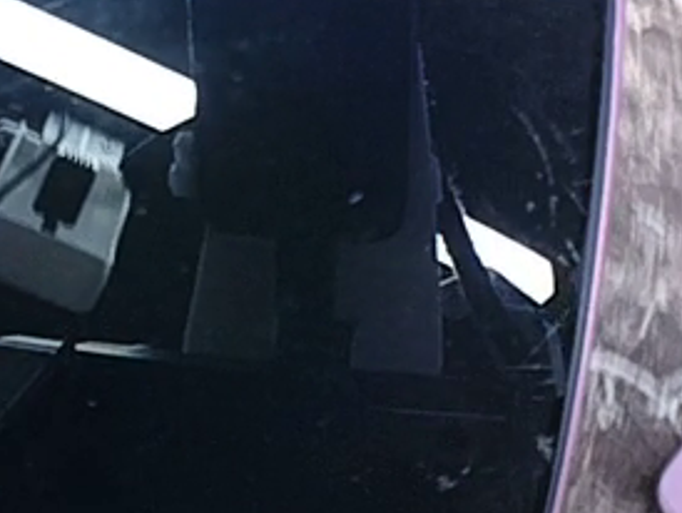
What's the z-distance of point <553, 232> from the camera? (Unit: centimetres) 7.1
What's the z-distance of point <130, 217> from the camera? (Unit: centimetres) 6.7
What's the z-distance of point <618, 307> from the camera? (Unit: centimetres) 34.9
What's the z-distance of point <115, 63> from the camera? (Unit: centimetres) 6.4
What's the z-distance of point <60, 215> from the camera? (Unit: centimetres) 6.7
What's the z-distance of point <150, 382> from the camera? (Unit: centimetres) 7.1
